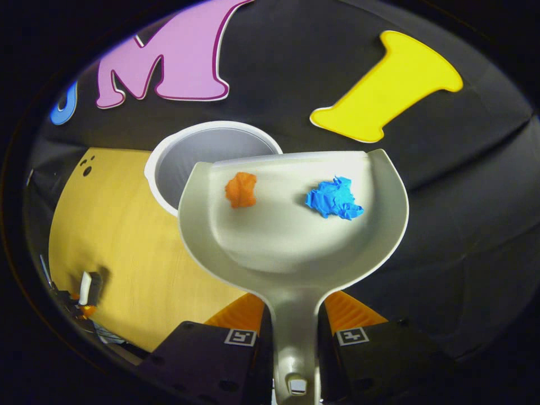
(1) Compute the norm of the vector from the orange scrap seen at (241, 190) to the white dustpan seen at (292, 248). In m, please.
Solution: about 0.084m
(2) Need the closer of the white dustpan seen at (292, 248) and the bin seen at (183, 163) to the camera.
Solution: the white dustpan
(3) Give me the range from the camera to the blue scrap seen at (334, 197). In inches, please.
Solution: about 6.4in
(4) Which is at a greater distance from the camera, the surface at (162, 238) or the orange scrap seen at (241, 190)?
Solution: the surface at (162, 238)
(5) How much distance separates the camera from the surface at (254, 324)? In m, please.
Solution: about 0.080m
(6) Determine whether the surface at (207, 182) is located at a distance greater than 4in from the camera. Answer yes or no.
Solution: yes
